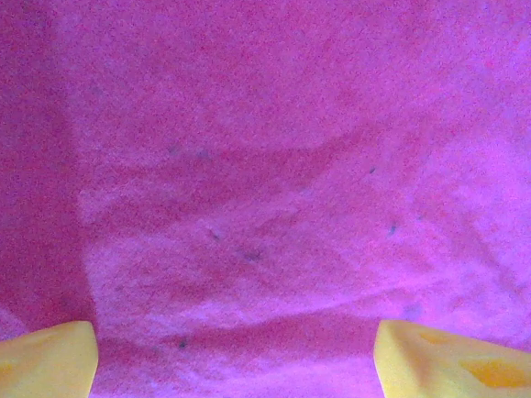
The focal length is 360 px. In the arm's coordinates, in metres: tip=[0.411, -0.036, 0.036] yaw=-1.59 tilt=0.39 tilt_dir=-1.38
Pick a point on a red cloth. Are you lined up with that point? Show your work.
Red cloth: pixel (232, 175)
Spot straight below the gripper: (214, 304)
Gap right in the image ~ 0.005 m
Gap up in the image ~ 0.039 m
Image right, in the arm's axes = (cos(yaw), sin(yaw)) = (cos(-1.59), sin(-1.59)) = (-0.019, -1.000)
Image up, in the arm's axes = (-sin(yaw), cos(yaw)) = (1.000, -0.019)
Move = gap right * image right + gap up * image up = 0.005 * (-0.019, -1.000) + 0.039 * (1.000, -0.019) = (0.039, -0.006) m
Goal = tip + move = (0.411, -0.036) + (0.039, -0.006) = (0.450, -0.042) m
Length of the move = sqrt(0.039**2 + (-0.006)**2) = 0.039 m
Lined up (within 0.02 m)? 0.039 >= 0.02, so no
